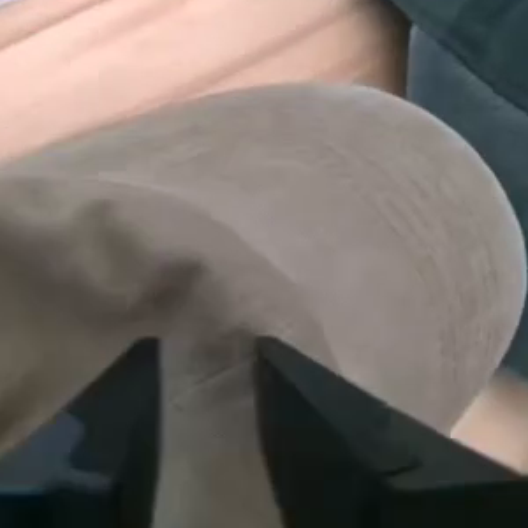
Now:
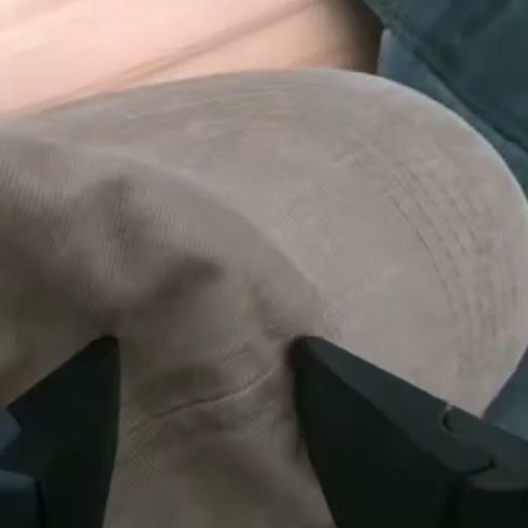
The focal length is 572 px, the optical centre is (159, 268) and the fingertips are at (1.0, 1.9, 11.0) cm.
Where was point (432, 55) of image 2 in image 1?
[458, 45]
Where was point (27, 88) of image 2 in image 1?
[104, 104]
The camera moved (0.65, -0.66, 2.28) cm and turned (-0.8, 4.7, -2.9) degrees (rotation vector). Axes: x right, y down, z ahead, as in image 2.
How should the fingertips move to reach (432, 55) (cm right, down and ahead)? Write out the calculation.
Match in image 1: (458, 45)
Lens distortion: small, but the shift is too small to rely on once the turn is undone
Depth by eye ≈ 17.1 cm
Right of the camera = (x - centre x) · depth / focal length = (432 - 159) · 17.1 / 572 = 8.2 cm
Down from the camera = (y - centre y) · depth / focal length = (55 - 268) · 17.1 / 572 = -6.4 cm
Offset = (right, down, depth) - fingertips = (8.2, -6.4, 17.1) - (1.0, 1.9, 11.0) = (7.2, -8.3, 6.1) cm
Between the fingers? no
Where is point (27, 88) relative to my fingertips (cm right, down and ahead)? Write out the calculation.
Match in image 1: (104, 104)
Lens distortion: small
Corrected for the turn = (104, 104) rotated by (0.8, -4.7, 2.9) degrees = (65, 90)
Shift in x = 65 - 27 = 38 px
Pixels from centre = 65 - 159 = -94 px
Depth = (focal length · move right - pixels from centre · move ahead) / shift = (572 · 0.65 - (-94) · 2.28) / 38 = (371.8 - (-214.32)) / 38 = 586.12 / 38 = 15.4 cm
Right of the camera = (x - centre x) · depth / focal length = (27 - 159) · 15.4 / 572 = -3.6 cm
Down from the camera = (y - centre y) · depth / focal length = (88 - 268) · 15.4 / 572 = -4.8 cm
Offset = (right, down, depth) - fingertips = (-3.6, -4.8, 15.4) - (1.0, 1.9, 11.0) = (-4.6, -6.7, 4.4) cm
Between the fingers? no
